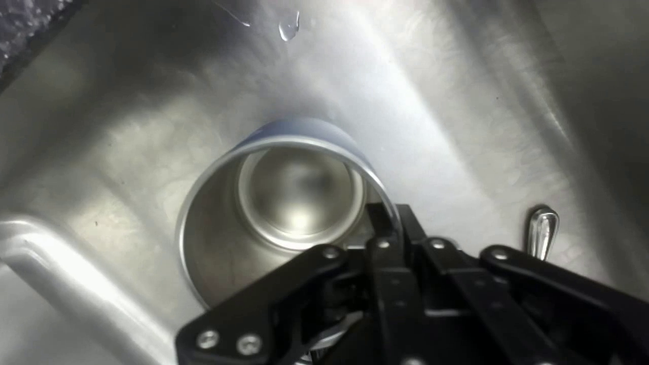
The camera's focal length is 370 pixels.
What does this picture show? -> A black gripper is reaching into a metal sink at a round, open metal cup, with the end of a shiny utensil showing off to the right.
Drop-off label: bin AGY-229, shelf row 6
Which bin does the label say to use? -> Bin AGY-229
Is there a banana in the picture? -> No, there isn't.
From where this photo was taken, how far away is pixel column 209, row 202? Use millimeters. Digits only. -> 179
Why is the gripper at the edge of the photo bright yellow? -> The gripper isn't yellow; it's black.
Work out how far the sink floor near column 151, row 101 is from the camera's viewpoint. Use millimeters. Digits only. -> 267
